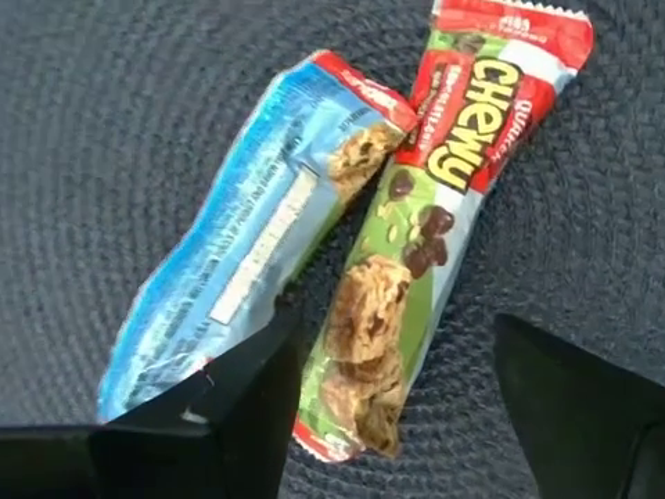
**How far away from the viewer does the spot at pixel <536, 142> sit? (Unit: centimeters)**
11.7

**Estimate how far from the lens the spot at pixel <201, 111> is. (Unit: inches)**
5.3

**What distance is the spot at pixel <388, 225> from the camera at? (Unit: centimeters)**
10.7

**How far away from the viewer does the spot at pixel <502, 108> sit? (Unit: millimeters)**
102

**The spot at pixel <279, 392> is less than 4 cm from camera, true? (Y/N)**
N

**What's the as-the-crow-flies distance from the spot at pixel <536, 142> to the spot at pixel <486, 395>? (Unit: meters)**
0.072

